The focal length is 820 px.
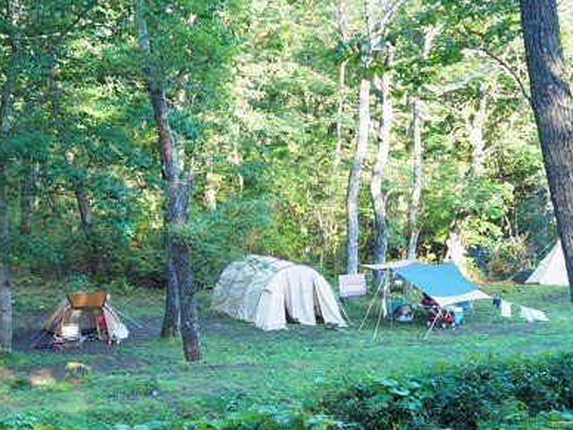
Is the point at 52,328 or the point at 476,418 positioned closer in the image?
the point at 476,418

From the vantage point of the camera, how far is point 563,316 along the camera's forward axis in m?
21.0

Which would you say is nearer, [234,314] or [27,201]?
[27,201]

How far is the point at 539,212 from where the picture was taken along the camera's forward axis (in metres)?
31.5

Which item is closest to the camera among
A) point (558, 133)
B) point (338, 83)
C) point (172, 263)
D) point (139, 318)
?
point (558, 133)

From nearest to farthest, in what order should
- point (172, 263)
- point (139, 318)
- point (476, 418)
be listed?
point (476, 418) → point (172, 263) → point (139, 318)

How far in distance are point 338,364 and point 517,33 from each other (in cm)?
665

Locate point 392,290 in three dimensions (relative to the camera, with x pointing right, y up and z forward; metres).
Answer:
(3.39, -2.43, 26.66)

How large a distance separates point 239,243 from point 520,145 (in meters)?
16.2

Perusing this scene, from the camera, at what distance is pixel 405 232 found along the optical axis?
97.0ft

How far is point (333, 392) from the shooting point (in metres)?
8.83

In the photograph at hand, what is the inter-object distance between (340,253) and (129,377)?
1965 centimetres

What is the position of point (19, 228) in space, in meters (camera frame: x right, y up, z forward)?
(-5.54, -0.27, 16.74)

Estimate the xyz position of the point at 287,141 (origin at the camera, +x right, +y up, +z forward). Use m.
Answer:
(0.01, 2.37, 26.47)

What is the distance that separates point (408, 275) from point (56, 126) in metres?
9.62

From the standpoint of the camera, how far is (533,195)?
3135 cm

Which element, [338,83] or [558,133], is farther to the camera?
[338,83]

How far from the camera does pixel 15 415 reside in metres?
7.11

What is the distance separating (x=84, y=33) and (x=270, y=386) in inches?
314

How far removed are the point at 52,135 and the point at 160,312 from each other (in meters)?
10.4

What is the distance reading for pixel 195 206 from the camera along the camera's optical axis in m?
25.0

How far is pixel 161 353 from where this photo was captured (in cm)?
1569

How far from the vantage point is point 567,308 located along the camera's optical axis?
22.9m
